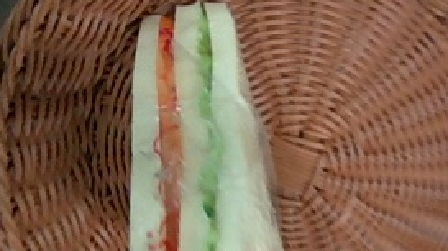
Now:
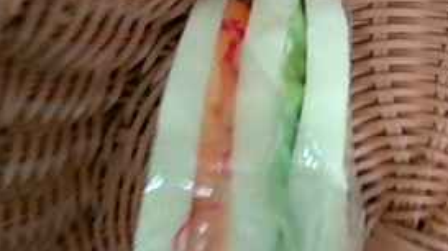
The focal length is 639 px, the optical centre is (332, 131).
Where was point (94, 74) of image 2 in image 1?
[85, 60]
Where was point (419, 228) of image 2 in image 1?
[300, 136]
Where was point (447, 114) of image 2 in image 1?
[306, 61]
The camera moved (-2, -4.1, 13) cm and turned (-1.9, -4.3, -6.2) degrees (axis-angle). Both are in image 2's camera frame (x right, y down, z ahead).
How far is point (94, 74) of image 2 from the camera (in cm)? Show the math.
Same point in image 1: (85, 60)
Lens distortion: small
With the camera's turn undone = (85, 60) rotated by (1.9, 4.3, 6.2) degrees = (147, 17)
Parallax in y = 17 - 74 = -57 px
Pixels from centre = 17 - 131 = -114 px
Depth = (focal length * move down - pixels from centre * move ahead) / parallax = (639 * (-4.1) - (-114) * 13) / (-57) = (-2619.9 - (-1482)) / (-57) = -1137.9 / (-57) = 20.0 cm
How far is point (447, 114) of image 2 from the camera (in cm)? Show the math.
Same point in image 1: (306, 61)
Lens distortion: small
With the camera's turn undone = (306, 61) rotated by (1.9, 4.3, 6.2) degrees = (363, 40)
Parallax in x = 363 - 447 = -84 px
Pixels from centre = 363 - 332 = 31 px
Depth = (focal length * move right - pixels from centre * move ahead) / parallax = (639 * (-2) - 31 * 13) / (-84) = (-1278 - 403) / (-84) = -1681 / (-84) = 20.0 cm
